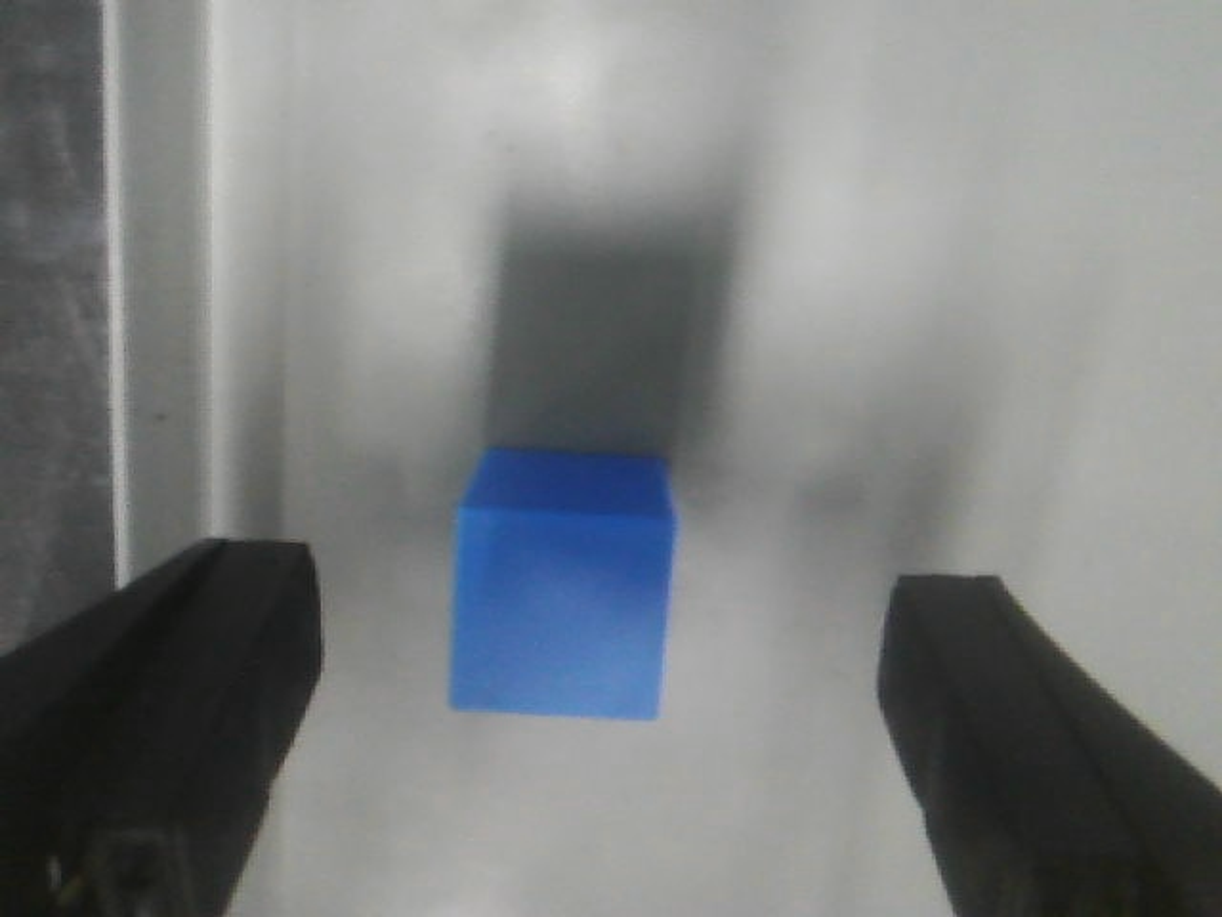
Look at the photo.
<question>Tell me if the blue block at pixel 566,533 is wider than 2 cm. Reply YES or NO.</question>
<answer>YES</answer>
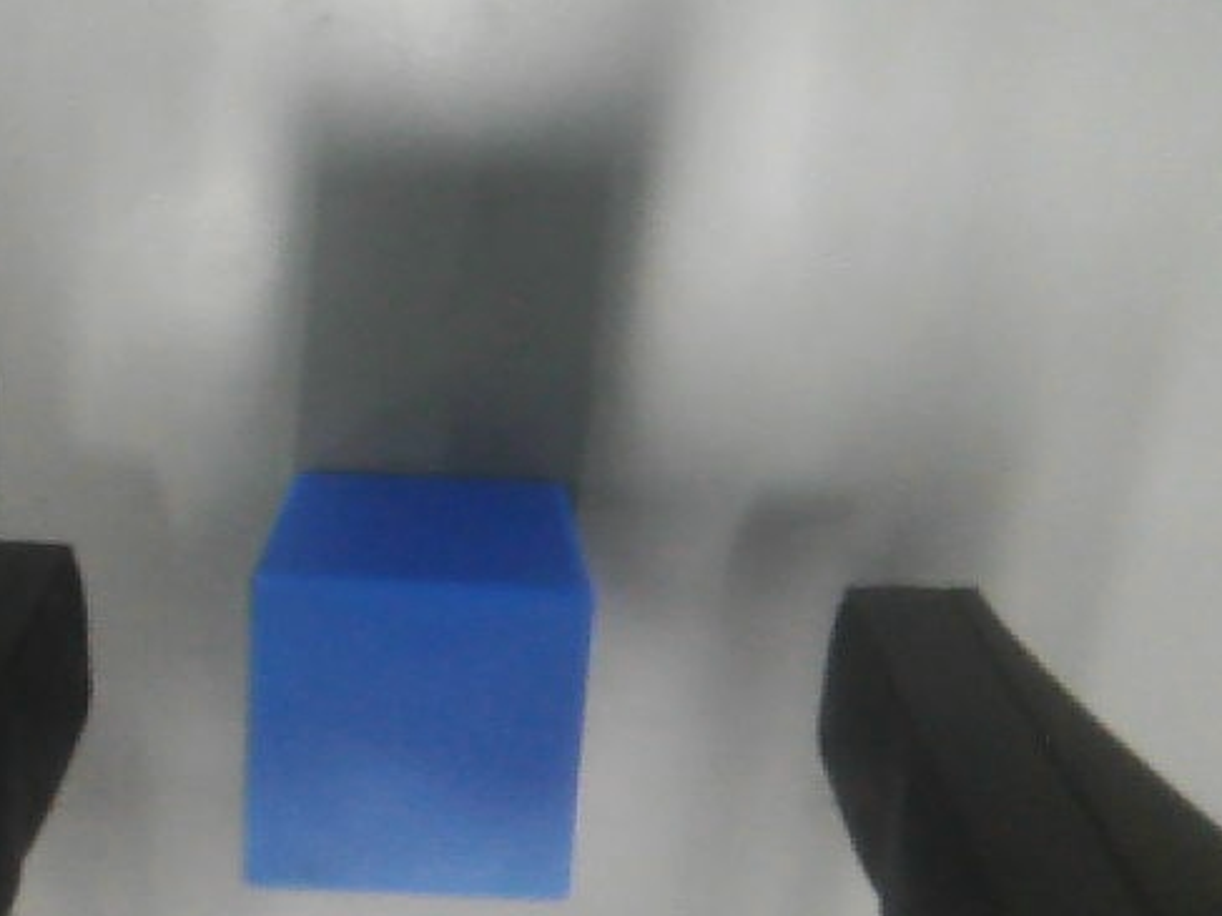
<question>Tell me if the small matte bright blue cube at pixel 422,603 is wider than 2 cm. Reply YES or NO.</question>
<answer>YES</answer>
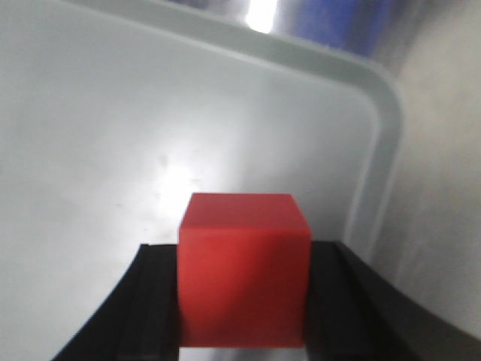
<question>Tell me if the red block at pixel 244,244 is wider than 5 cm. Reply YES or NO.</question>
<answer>NO</answer>
